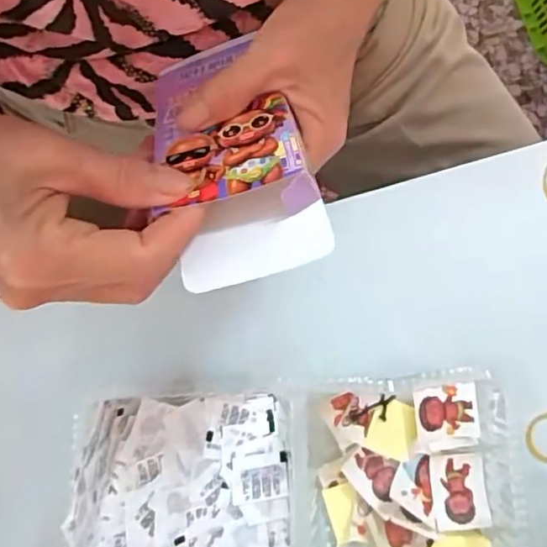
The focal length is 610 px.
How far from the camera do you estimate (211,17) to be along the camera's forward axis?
0.30m

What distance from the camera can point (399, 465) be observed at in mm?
376

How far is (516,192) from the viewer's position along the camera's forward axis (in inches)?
15.41

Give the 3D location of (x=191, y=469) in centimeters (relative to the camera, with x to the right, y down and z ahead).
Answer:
(-4.3, 10.4, 37.6)

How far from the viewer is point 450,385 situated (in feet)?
1.23

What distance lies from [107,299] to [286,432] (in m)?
0.16

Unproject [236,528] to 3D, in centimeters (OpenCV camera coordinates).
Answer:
(-1.7, 13.6, 37.8)

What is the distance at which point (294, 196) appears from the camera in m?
0.26

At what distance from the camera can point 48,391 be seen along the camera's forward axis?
0.41 metres

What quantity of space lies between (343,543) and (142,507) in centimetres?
11.5

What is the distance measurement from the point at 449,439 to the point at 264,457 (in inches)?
4.28

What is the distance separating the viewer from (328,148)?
29.7 cm

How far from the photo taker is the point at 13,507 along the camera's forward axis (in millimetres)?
401

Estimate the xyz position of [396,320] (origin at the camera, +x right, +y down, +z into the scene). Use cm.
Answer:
(7.8, 2.6, 38.5)

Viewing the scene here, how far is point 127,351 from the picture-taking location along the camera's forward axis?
408 mm
